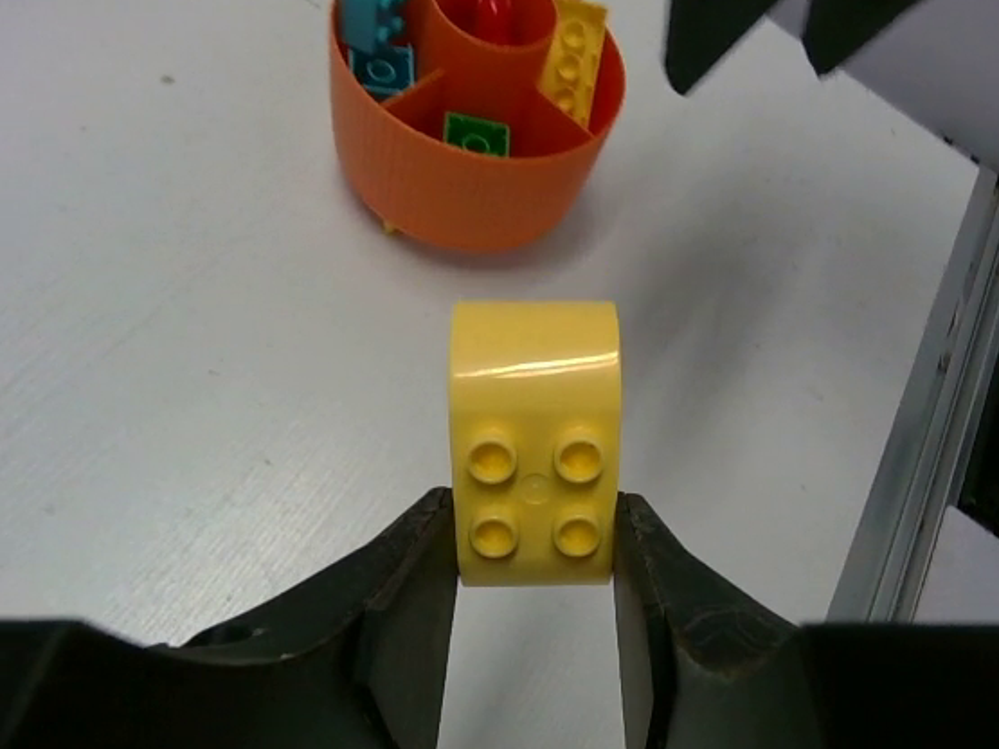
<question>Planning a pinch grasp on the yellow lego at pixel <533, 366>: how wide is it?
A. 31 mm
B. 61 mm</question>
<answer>A.</answer>
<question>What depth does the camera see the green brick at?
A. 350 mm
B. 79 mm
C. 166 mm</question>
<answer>A.</answer>
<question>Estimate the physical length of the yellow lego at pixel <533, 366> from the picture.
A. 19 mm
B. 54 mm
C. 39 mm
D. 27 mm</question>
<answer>B.</answer>
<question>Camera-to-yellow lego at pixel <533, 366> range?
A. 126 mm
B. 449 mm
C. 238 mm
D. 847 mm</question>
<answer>A.</answer>
